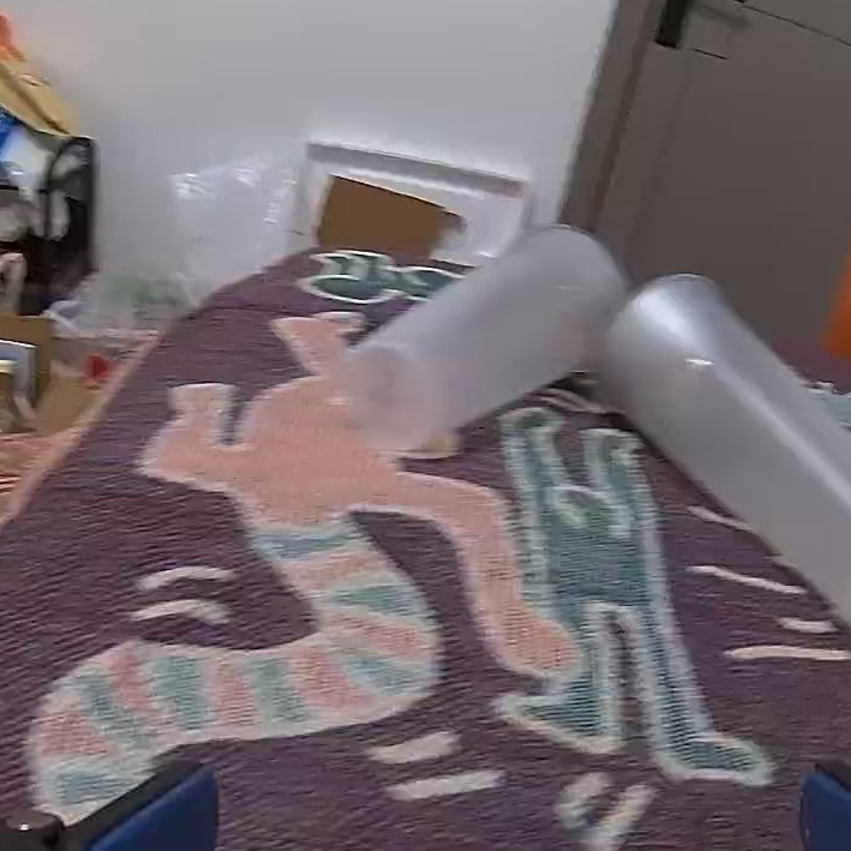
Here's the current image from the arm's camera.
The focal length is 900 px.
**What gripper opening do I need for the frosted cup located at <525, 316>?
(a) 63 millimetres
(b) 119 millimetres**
(a) 63 millimetres

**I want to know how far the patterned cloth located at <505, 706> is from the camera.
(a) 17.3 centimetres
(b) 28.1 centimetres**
(b) 28.1 centimetres

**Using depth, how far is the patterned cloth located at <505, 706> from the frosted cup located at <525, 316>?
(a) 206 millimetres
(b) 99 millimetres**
(a) 206 millimetres

